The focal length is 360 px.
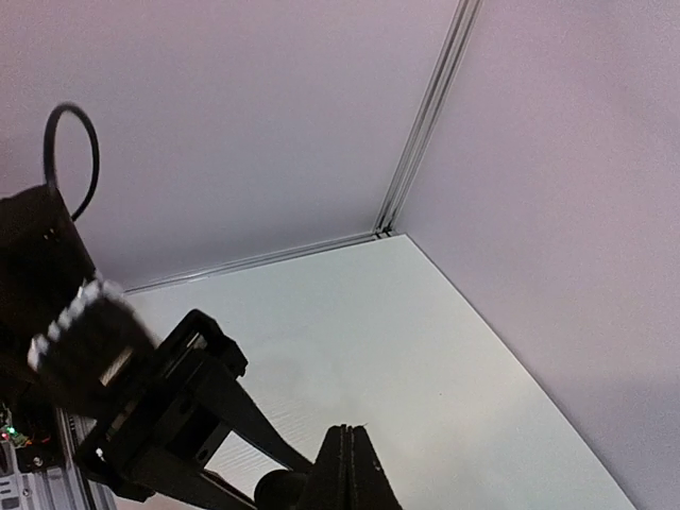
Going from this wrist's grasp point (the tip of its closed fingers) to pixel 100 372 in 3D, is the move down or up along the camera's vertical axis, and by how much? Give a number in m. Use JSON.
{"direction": "up", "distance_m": 0.018}

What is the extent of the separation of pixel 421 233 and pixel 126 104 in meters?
0.64

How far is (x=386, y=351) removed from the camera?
582 mm

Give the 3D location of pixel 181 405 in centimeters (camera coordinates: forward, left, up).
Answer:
(14.7, 7.4, -7.0)

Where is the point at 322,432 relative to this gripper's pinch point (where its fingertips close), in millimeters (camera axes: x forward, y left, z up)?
(357, 27, -189)

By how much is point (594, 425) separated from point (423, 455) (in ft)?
1.16

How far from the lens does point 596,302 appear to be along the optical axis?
487 mm

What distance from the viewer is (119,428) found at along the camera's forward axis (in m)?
0.13

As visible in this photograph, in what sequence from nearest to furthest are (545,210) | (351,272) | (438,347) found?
(545,210) < (438,347) < (351,272)

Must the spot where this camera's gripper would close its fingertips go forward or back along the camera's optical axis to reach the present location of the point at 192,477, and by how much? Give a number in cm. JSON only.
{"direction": "forward", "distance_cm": 2.9}

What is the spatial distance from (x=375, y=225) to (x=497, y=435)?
1.848ft

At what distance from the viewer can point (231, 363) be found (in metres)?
0.19

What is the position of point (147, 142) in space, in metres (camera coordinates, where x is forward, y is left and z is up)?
(0.450, 0.277, 0.158)

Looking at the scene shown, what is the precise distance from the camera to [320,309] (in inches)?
24.21

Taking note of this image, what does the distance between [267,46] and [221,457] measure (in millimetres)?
555

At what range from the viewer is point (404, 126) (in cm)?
71.4

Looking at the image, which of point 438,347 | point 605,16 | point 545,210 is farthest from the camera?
point 438,347

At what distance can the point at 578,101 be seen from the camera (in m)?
0.45

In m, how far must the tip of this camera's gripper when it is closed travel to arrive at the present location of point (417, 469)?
0.43

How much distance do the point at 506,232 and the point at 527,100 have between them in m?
0.24

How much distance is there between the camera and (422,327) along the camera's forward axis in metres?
0.64

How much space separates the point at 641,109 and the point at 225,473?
0.74m

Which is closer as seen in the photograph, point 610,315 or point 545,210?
point 610,315

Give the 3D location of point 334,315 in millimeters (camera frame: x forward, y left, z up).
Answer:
(615, 13, -104)

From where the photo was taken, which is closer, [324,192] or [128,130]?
[128,130]

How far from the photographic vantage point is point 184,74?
0.41 m

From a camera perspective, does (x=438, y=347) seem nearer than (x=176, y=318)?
No
